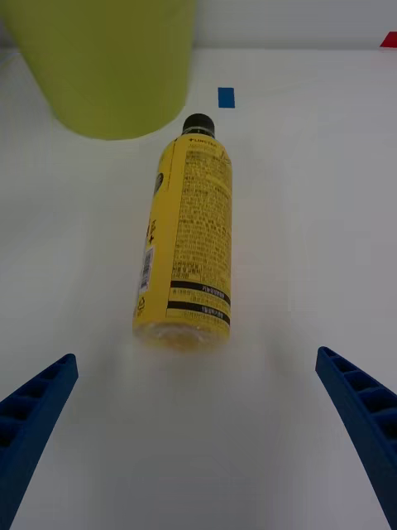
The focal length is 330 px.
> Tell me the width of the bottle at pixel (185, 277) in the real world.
about 59 mm
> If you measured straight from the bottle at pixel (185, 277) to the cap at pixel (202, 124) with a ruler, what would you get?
about 157 mm
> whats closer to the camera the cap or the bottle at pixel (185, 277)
the bottle
